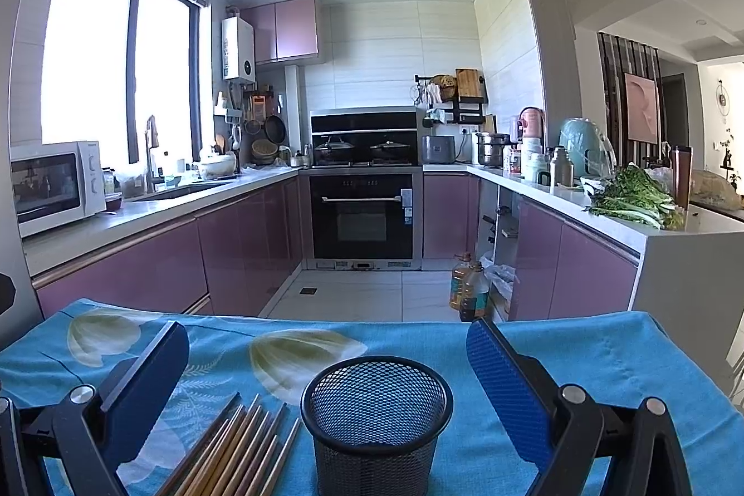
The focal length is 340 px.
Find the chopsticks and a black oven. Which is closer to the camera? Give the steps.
Chopsticks: pixel (229, 467), depth: about 22.2 cm
Black oven: pixel (361, 217), depth: about 257.5 cm
Depths: 22.2 < 257.5
Closer: chopsticks
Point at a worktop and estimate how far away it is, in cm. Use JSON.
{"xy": [602, 362], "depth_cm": 28.2}
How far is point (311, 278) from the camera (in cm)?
259.2
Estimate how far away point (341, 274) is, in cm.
261.6
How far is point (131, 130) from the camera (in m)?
1.689
